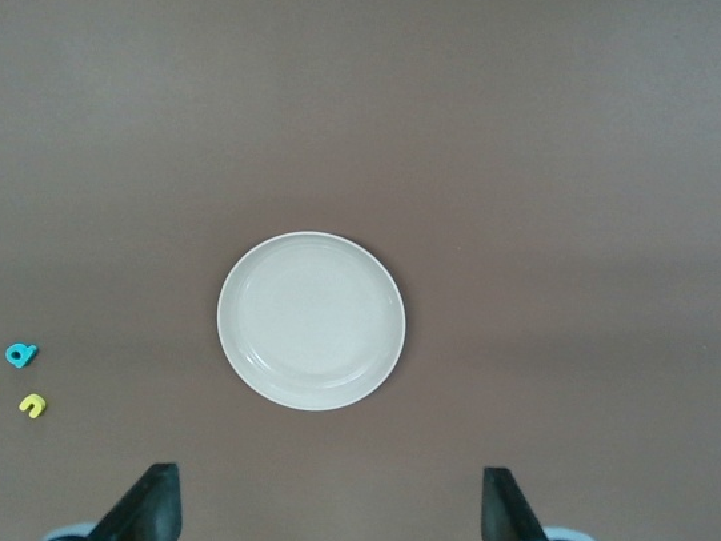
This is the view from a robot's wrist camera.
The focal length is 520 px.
The distance between the camera and the spot at pixel [437, 491] comes out to 60.5 centimetres.
From the viewpoint of this photo, the spot at pixel [349, 299] is 55.3 centimetres away.
Of the spot at pixel [241, 499] and the spot at pixel [281, 27], the camera is farther from the spot at pixel [241, 499].
Measured from the camera, the spot at pixel [557, 388] is 56.5 centimetres away.
The depth of the spot at pixel [496, 393] is 57.1 centimetres.
The spot at pixel [131, 207] and the spot at pixel [281, 27] are 24.1 centimetres apart.
From the spot at pixel [241, 499] to the spot at pixel [557, 388] it is 40.1 centimetres.
